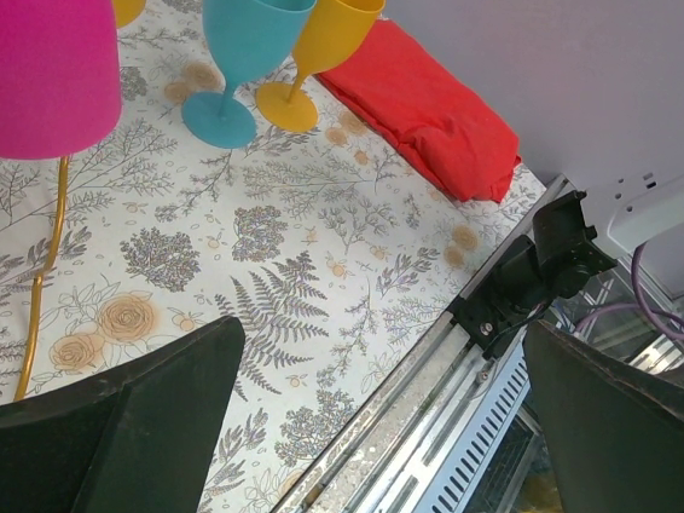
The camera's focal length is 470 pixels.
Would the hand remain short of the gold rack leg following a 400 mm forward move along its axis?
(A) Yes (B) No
(B)
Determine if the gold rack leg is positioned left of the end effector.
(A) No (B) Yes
(B)
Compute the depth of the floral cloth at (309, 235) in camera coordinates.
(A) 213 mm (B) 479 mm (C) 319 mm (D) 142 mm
(B)
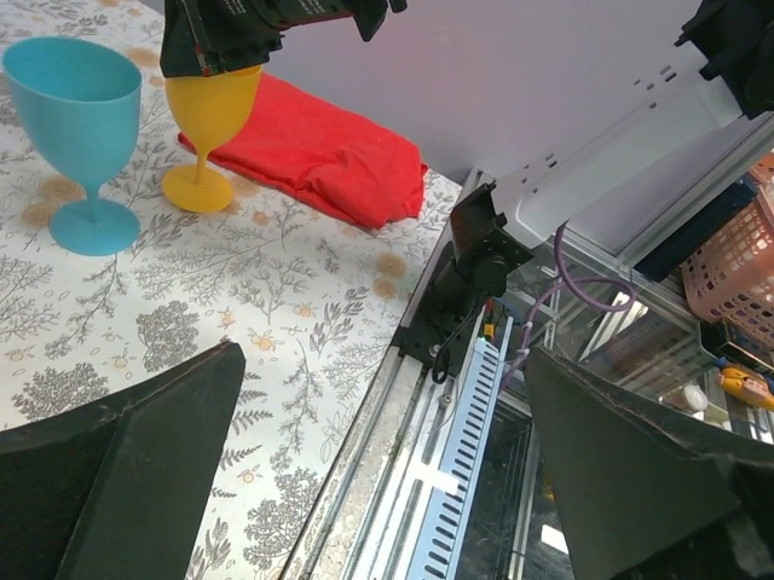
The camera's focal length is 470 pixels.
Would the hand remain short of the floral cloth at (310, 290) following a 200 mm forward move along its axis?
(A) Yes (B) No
(A)
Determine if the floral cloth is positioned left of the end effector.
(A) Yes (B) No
(A)
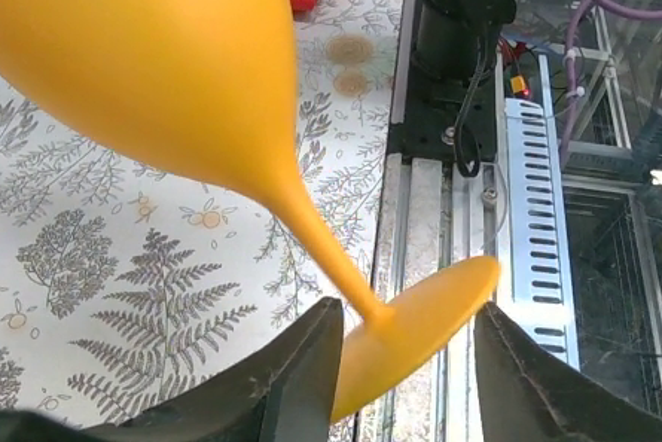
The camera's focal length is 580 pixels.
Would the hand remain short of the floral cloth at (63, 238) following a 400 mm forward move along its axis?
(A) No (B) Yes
(A)
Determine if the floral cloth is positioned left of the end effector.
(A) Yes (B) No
(A)
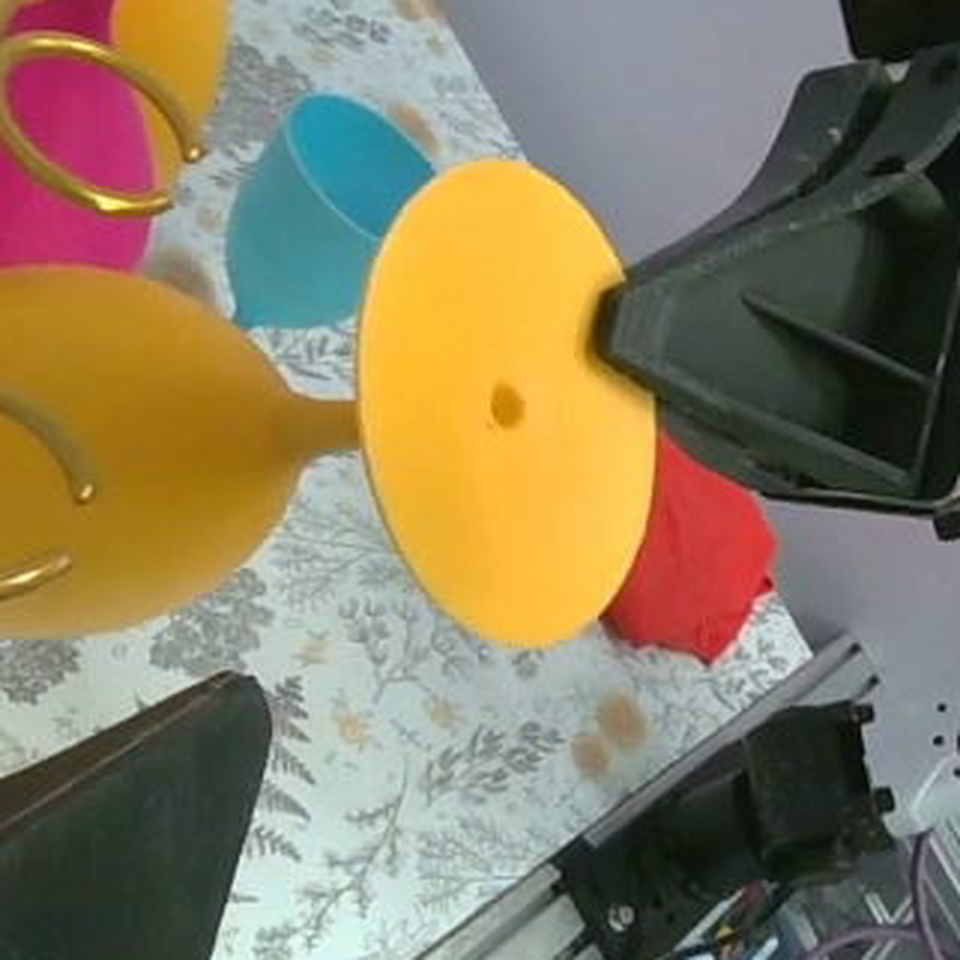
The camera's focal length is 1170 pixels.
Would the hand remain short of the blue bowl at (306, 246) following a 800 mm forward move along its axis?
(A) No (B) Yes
(A)
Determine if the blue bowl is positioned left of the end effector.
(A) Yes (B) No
(A)
